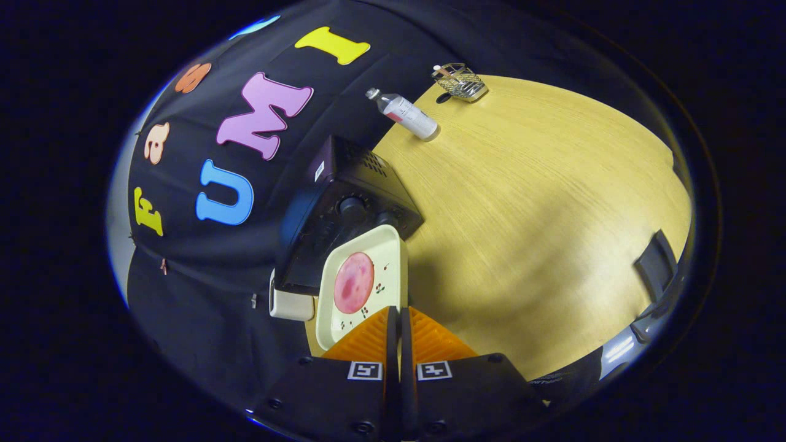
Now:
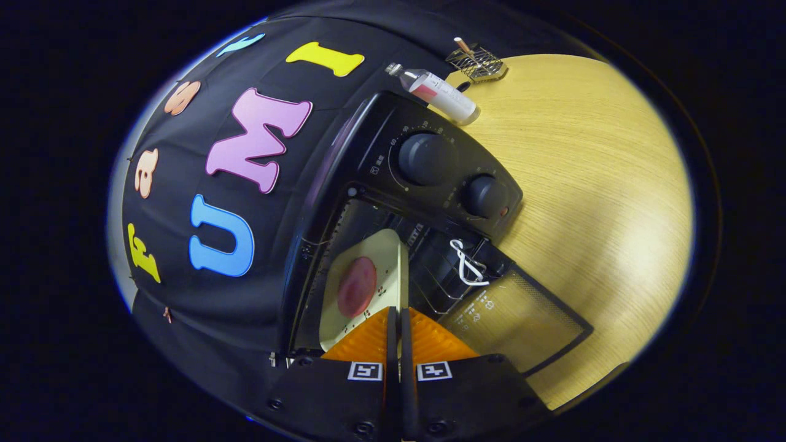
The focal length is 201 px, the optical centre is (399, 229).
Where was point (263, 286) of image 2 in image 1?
[256, 233]
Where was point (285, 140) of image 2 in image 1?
[287, 119]
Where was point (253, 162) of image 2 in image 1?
[258, 136]
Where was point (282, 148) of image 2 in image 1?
[284, 126]
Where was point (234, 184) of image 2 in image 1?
[240, 152]
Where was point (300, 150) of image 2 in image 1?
[299, 127]
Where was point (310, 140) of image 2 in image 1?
[308, 119]
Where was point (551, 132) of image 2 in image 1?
[467, 173]
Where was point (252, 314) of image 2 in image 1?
[242, 256]
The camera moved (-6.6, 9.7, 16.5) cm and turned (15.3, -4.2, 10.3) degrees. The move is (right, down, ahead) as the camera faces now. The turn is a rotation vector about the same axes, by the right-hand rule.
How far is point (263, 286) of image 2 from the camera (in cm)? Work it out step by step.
Same point in image 1: (256, 233)
Lens distortion: too large to triangulate
Depth by eye ≈ 63.4 cm
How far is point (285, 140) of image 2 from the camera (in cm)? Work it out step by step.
Same point in image 1: (287, 119)
Lens distortion: too large to triangulate
Depth by eye ≈ 49.7 cm
